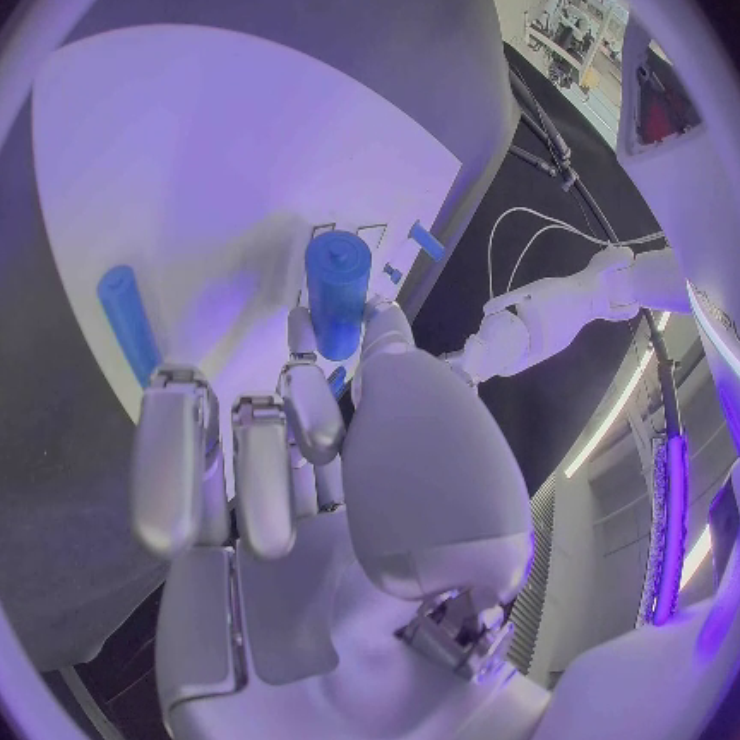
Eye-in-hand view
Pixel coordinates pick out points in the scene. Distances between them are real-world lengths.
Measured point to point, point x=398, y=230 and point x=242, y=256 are 17.5cm apart.
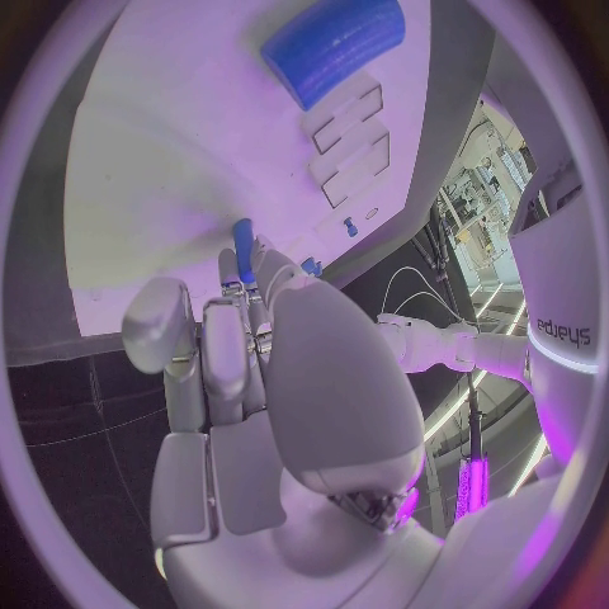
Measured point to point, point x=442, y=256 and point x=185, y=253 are 85.3cm apart.
